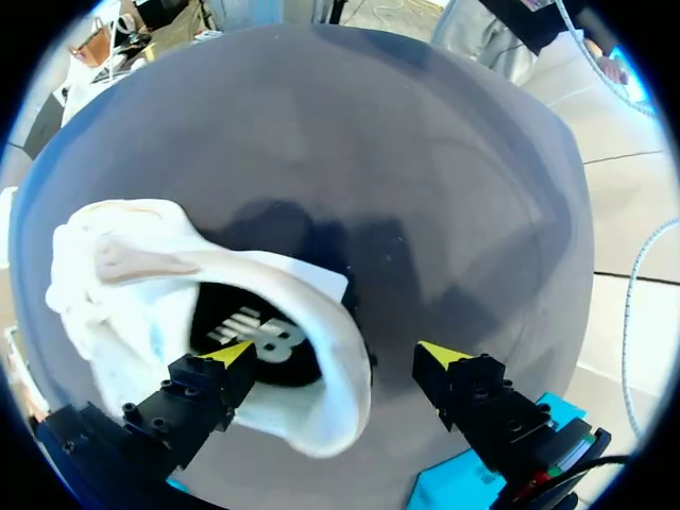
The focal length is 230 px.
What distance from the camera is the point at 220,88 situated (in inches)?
5.82

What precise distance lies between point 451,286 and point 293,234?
152mm

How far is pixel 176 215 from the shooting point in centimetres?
14.9

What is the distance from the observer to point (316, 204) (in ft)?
0.563

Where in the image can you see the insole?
(266,340)

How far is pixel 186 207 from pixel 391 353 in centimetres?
22.2

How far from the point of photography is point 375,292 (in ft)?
0.604

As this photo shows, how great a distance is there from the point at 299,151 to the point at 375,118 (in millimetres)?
79

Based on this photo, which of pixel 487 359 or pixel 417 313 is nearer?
pixel 487 359

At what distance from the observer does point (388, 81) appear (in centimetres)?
17.5

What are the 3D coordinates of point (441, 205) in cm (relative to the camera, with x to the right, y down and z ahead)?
(9.7, -5.1, 19.0)

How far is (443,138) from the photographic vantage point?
0.616 feet

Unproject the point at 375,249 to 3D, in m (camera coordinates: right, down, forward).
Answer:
(0.031, -0.009, 0.182)

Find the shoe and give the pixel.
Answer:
(138,266)

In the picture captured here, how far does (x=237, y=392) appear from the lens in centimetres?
8.1

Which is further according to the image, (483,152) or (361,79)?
(483,152)

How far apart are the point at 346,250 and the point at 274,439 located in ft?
0.703

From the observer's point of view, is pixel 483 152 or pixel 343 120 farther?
pixel 483 152

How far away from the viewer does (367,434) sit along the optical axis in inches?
7.64
